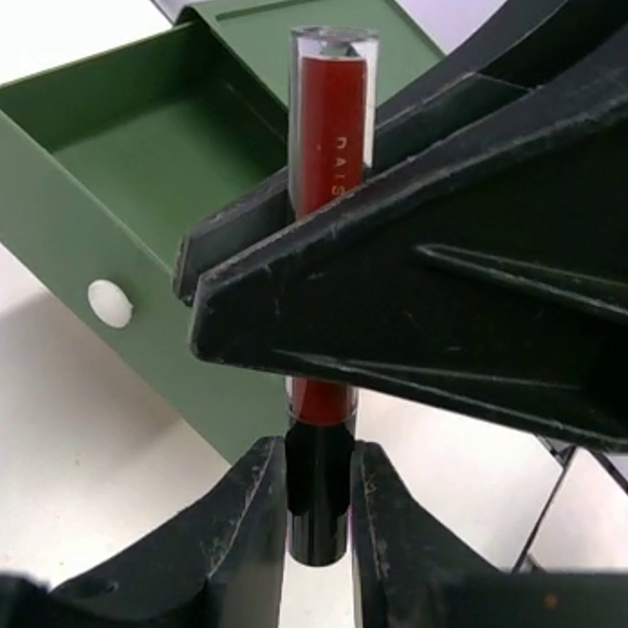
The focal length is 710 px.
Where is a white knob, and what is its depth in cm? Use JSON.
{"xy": [110, 305], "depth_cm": 29.5}
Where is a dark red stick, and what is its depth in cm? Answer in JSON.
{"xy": [322, 148], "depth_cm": 10.6}
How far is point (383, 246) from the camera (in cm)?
10.5
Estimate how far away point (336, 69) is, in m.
0.101
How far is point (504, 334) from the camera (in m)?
0.118
